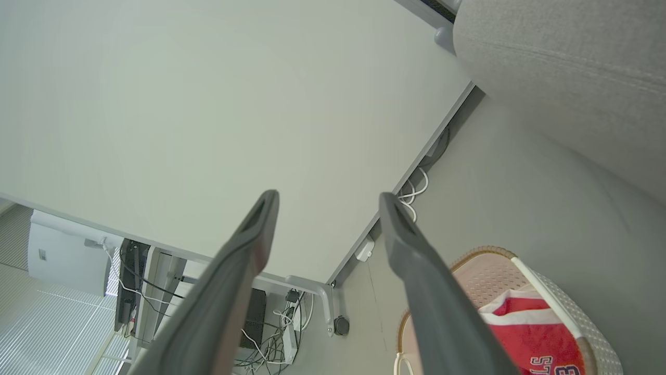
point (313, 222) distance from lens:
89 cm
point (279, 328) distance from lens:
160 cm
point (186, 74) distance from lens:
62 cm
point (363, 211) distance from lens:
89 cm
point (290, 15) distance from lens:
58 cm
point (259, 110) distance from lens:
68 cm
